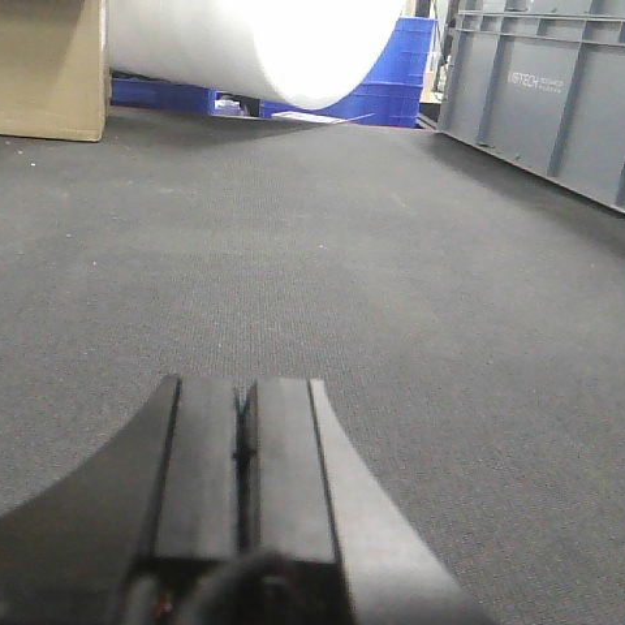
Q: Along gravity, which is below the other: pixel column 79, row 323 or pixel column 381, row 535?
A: It's pixel column 79, row 323.
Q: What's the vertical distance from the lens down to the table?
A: It's 8.2 inches up.
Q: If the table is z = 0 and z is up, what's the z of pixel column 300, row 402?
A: It's 6.0 inches up.
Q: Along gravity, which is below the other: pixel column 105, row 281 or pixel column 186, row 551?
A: It's pixel column 105, row 281.
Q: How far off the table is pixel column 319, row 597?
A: Its height is 6.0 inches.
